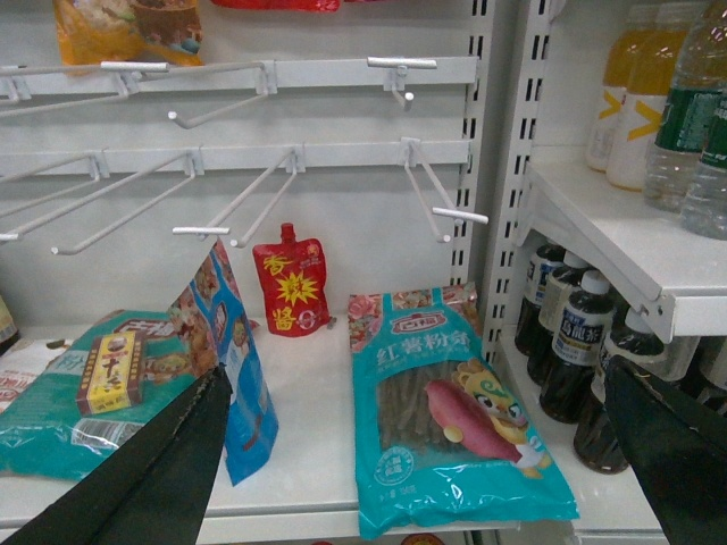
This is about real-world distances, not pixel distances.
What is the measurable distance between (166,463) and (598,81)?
2.231 feet

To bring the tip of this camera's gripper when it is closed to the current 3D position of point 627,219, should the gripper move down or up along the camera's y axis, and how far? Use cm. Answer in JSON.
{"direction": "up", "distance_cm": 8.7}

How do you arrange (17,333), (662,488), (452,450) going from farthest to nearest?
(17,333) > (452,450) > (662,488)

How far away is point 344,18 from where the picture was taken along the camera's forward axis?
0.54 m

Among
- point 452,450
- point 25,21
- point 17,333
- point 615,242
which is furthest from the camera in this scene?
point 17,333

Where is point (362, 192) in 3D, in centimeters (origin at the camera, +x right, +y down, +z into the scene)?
(-1.4, -13.1, 65.5)

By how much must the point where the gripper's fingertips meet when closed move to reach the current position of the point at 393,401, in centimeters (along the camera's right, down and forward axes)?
(1.6, 11.6, 43.9)

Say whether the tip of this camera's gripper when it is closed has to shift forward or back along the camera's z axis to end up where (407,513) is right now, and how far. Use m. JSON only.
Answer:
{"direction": "forward", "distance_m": 0.322}

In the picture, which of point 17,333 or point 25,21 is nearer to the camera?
point 25,21

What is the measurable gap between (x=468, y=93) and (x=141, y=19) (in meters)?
0.39

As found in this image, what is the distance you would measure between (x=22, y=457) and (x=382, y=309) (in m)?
0.47

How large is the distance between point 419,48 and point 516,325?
1.523 feet

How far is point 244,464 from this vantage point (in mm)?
471

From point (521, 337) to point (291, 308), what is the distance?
36.9 cm

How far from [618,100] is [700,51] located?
0.13 metres

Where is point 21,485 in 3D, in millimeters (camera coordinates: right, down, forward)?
(-370, 213, 481)

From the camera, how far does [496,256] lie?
2.362ft

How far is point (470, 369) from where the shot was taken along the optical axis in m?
0.56

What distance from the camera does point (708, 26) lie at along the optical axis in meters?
0.40

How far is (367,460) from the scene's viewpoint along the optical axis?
479 mm

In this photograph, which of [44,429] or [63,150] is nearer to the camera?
[44,429]

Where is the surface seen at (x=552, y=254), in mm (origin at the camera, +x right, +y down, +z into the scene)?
(260, -42, 659)

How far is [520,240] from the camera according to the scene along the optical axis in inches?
27.04

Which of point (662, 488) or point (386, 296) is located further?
point (386, 296)

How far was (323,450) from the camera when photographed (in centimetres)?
51.4

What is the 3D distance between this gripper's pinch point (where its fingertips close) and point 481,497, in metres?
0.38

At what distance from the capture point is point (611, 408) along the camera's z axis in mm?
99
